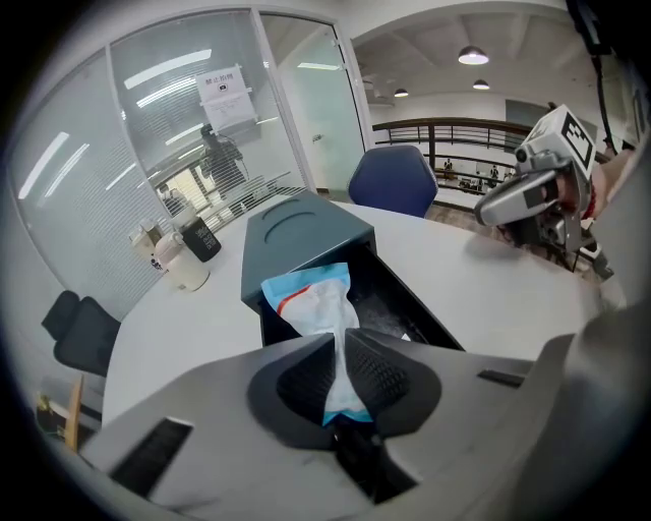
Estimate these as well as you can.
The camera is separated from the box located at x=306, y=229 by 19 centimetres.
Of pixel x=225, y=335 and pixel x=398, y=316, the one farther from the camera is pixel x=225, y=335.
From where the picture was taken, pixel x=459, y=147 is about 228 centimetres away.
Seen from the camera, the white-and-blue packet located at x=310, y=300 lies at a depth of 13 centimetres.
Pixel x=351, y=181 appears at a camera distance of 76 centimetres.
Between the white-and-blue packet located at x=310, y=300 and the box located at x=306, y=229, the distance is 9 centimetres.
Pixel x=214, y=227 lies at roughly 92 centimetres from the camera.
